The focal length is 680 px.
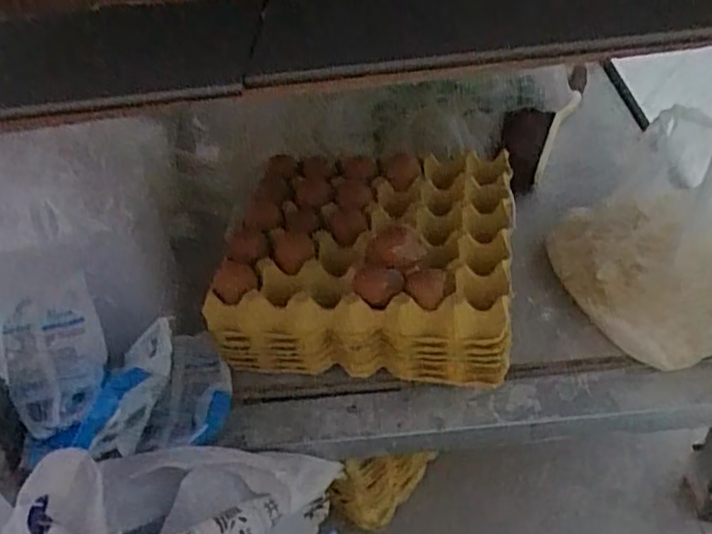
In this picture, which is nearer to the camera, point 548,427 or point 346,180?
point 548,427

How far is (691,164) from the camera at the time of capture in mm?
851

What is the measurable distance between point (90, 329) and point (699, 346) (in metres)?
0.608

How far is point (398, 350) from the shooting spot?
2.148 feet

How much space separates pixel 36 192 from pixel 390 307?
360mm

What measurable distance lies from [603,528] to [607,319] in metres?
0.280

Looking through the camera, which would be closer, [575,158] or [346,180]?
[346,180]

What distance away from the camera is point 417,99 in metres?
0.925

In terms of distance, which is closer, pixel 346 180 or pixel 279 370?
pixel 279 370

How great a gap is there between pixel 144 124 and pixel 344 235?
0.292m

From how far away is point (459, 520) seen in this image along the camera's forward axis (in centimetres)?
84.3

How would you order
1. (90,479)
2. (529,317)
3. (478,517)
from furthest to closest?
(478,517) → (529,317) → (90,479)

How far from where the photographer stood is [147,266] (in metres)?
0.688

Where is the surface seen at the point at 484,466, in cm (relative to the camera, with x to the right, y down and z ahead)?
(16.7, 25.9, 87.7)

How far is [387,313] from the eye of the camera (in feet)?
2.120

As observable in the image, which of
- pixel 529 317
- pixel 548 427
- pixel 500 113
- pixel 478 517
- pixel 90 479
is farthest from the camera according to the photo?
pixel 500 113

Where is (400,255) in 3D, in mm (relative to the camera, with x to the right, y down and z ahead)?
(44, -11, 672)

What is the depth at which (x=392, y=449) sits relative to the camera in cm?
68.9

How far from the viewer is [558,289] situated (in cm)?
76.9

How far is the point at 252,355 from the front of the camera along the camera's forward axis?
0.700 metres

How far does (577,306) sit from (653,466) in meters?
0.275

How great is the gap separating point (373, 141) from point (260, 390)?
46.0cm

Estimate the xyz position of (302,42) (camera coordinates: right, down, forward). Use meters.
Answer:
(-0.028, -0.118, 0.356)
